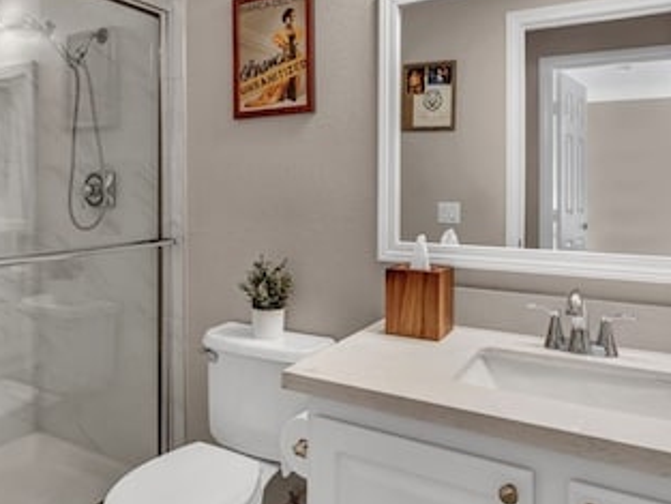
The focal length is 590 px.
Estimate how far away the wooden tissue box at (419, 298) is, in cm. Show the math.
Opposite edges: (432, 265), (432, 341)
Actual span ≈ 19.0 cm
Span in pixels = 341 - 265 = 76 px
Distance from the camera = focal length × actual span / span in pixels = 590 × 19.0 / 76 = 147.5 cm
